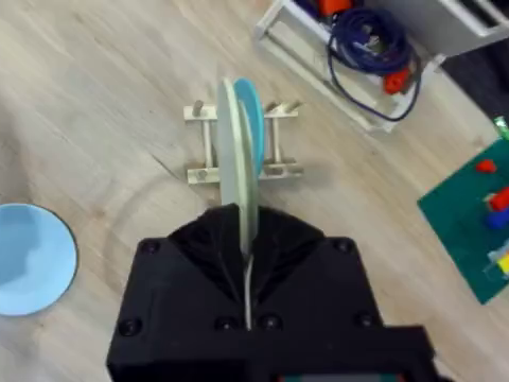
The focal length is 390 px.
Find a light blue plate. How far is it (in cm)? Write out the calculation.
Pixel: (16, 245)
Edges: (15, 204), (15, 315)
Size in the image = 315 - 204 = 111 px
Physical size ≈ 11.4 cm
Depth = focal length * physical size / size in the image = 390 * 11.4 / 111 = 40.1 cm
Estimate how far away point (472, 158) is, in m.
0.486
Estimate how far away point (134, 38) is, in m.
0.417
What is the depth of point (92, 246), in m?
0.414
